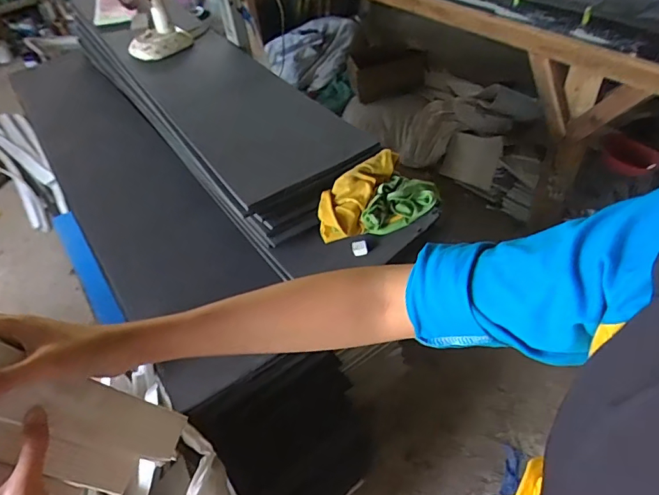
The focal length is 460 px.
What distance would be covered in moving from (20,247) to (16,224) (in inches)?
6.61

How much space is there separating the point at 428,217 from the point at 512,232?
1204 millimetres

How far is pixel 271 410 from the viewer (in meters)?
1.227

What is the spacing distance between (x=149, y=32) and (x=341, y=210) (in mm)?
891

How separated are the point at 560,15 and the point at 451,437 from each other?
4.312 feet

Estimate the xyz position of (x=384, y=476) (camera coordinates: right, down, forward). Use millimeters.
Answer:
(150, 628, 1271)

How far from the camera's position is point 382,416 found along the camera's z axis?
129.2 centimetres

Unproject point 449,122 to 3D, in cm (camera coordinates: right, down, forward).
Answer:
(57.7, -60.2, 222.8)

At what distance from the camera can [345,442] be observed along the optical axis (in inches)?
50.21

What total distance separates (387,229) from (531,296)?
1.970ft

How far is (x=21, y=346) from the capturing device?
32.6 cm

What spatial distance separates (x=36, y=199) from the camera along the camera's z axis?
2.194 meters

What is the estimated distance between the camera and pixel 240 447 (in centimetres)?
119.0

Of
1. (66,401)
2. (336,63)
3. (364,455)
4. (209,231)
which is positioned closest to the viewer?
(66,401)

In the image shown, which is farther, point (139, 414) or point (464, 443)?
point (464, 443)

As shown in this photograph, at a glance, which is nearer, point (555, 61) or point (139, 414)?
point (139, 414)

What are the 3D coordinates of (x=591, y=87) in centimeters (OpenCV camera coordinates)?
(75.5, -46.0, 133.1)

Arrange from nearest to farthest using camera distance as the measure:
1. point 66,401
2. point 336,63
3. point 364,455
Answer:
point 66,401
point 364,455
point 336,63

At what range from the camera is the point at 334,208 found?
0.849 m

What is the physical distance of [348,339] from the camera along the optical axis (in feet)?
1.256

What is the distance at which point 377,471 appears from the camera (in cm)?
127.4

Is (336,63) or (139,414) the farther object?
(336,63)

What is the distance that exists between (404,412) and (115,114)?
119.3cm
